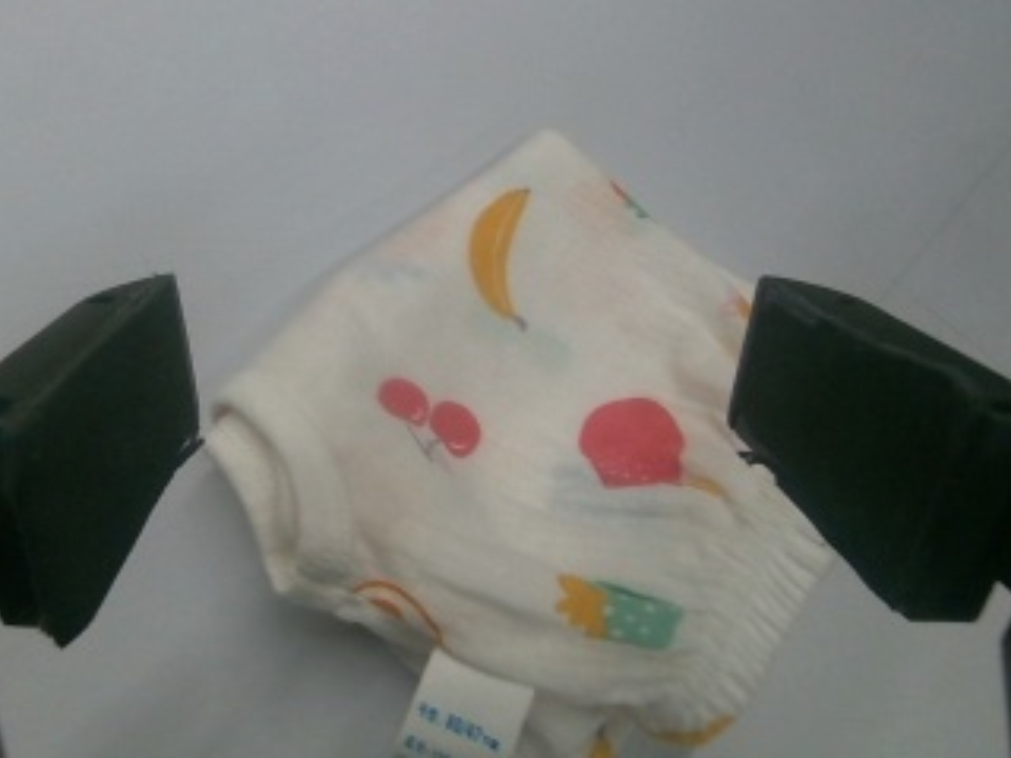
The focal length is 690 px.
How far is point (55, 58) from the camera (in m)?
0.226
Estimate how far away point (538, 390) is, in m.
0.188
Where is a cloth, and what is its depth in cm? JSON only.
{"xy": [475, 446], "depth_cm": 17.6}
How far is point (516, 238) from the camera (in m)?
0.203
